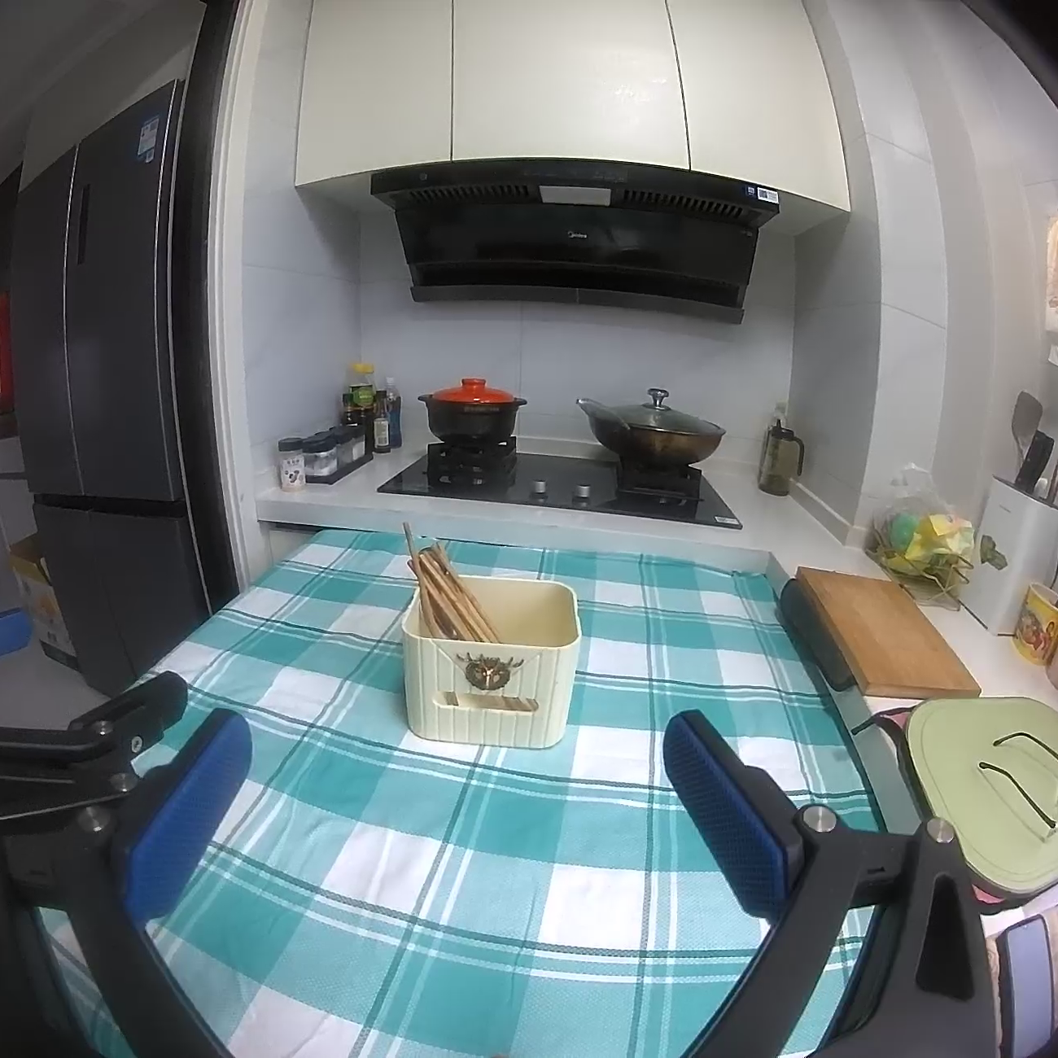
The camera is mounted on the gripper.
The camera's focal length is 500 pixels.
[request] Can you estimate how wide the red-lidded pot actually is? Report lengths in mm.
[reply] 200
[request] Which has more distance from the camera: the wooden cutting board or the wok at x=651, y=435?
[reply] wok
